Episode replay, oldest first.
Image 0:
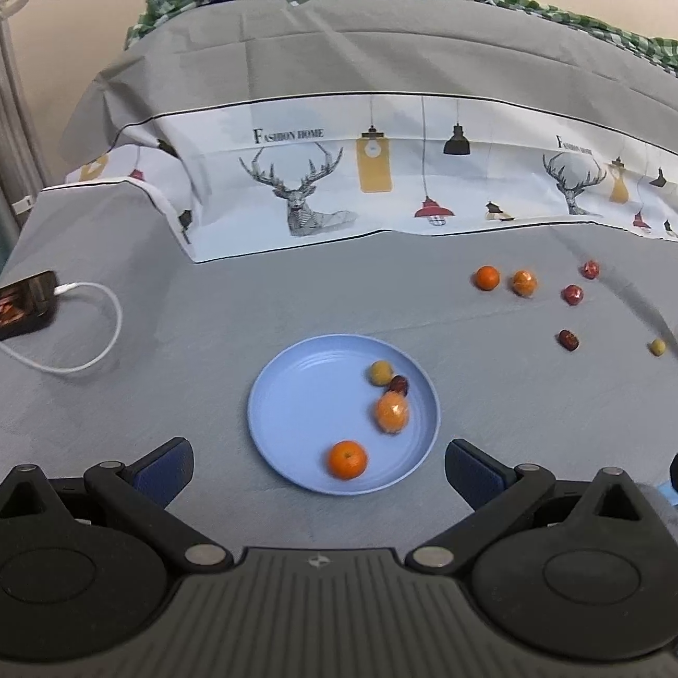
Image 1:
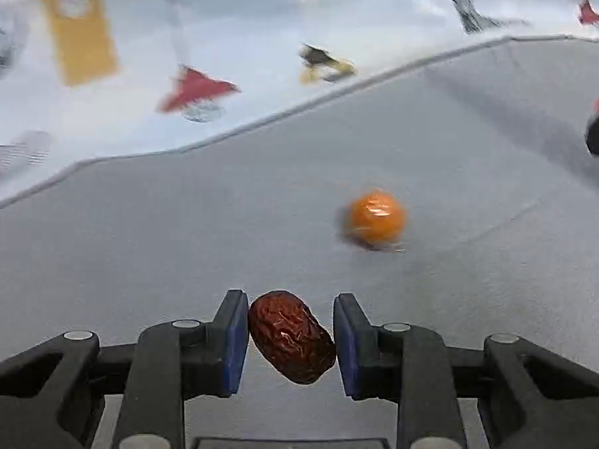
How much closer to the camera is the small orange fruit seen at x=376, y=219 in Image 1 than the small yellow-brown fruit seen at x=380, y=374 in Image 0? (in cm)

8.3 cm

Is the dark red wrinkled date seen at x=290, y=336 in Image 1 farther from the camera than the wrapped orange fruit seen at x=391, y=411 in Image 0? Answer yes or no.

No

